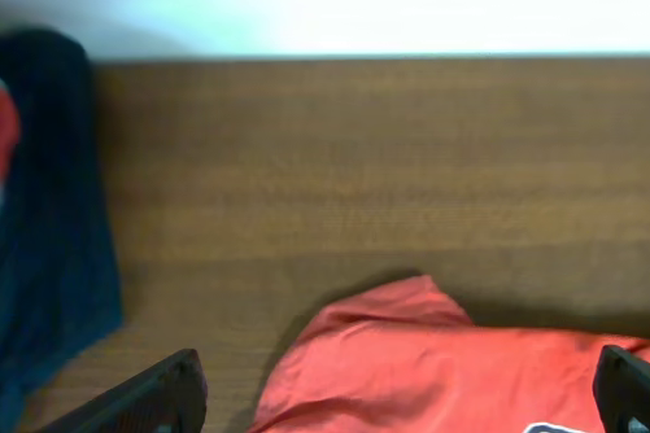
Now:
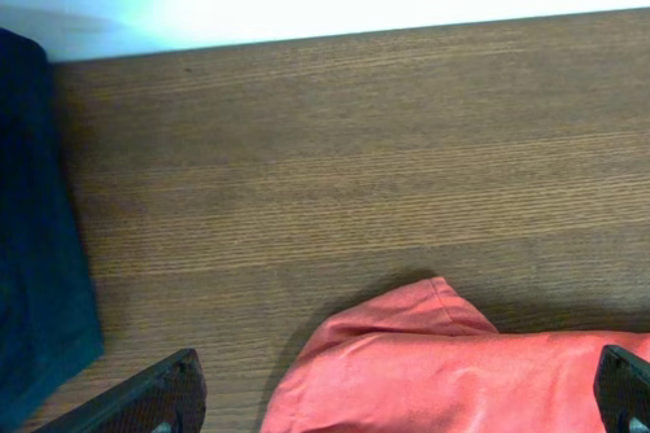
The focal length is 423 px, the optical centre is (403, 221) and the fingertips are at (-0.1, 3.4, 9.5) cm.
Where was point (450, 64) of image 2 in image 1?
[449, 90]
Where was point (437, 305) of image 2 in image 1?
[424, 299]
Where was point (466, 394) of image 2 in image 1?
[444, 378]
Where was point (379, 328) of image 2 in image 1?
[371, 316]
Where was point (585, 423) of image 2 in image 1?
[545, 407]
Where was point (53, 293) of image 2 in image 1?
[83, 271]
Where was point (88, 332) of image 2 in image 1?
[109, 308]
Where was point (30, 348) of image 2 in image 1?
[56, 319]
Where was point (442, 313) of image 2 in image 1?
[427, 306]
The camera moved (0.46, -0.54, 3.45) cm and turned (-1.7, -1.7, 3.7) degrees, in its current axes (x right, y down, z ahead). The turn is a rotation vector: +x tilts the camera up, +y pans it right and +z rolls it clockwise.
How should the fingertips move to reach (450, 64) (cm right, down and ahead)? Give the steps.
In image 1: (449, 90)
Lens distortion: small
With the camera's turn undone = (449, 90) rotated by (1.7, 1.7, -3.7) degrees = (453, 72)
Shift in y = 72 − 64 = 8 px, too small to triangulate
Estimated depth ≈ 27.8 cm
Right of the camera = (x − centre x) × depth ÷ focal length = (450 − 403) × 27.8 ÷ 423 = 3.1 cm
Down from the camera = (y − centre y) × depth ÷ focal length = (64 − 221) × 27.8 ÷ 423 = -10.3 cm
Offset = (right, down, depth) − fingertips = (3.1, -10.3, 27.8) − (-0.1, 3.4, 9.5) = (3.2, -13.7, 18.3) cm
Between the fingers? no
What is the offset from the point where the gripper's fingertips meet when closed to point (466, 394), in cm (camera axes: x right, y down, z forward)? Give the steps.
In image 1: (444, 378)
Lens distortion: small
With the camera's turn undone = (444, 378) rotated by (1.7, 1.7, -3.7) degrees = (466, 361)
Shift in y = 361 − 394 = -33 px
Pixels from centre = 361 − 221 = 140 px
Depth = (focal length × move down − pixels from centre × move ahead) ÷ shift = (423 × (-0.54) − 140 × 3.45) ÷ (-33) = (-228.42 − 483) ÷ (-33) = -711.42 ÷ (-33) = 21.6 cm
Right of the camera = (x − centre x) × depth ÷ focal length = (466 − 403) × 21.6 ÷ 423 = 3.2 cm
Down from the camera = (y − centre y) × depth ÷ focal length = (394 − 221) × 21.6 ÷ 423 = 8.8 cm
Offset = (right, down, depth) − fingertips = (3.2, 8.8, 21.6) − (-0.1, 3.4, 9.5) = (3.3, 5.4, 12.1) cm
Between the fingers? no
